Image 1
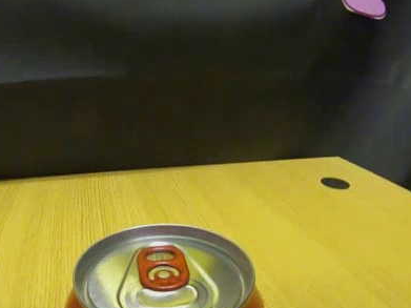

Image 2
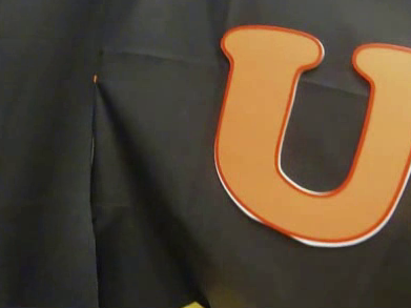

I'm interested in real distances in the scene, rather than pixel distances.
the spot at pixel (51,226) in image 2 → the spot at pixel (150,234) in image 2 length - 241mm
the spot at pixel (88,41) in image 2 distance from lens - 617mm
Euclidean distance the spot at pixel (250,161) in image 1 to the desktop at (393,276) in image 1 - 371mm
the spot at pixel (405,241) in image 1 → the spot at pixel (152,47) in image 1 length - 457mm
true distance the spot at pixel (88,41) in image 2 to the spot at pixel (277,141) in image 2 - 451mm
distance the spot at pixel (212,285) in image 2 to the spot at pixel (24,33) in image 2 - 627mm
